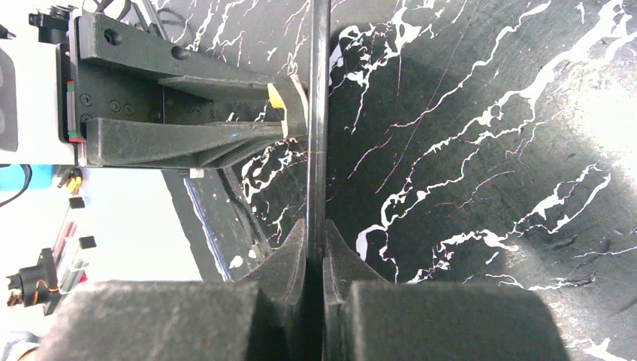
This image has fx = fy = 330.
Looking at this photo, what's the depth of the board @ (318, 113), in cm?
9.6
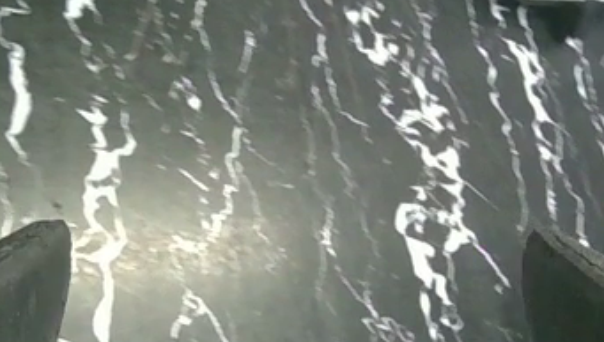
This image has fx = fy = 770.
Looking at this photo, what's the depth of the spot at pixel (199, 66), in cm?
43.6
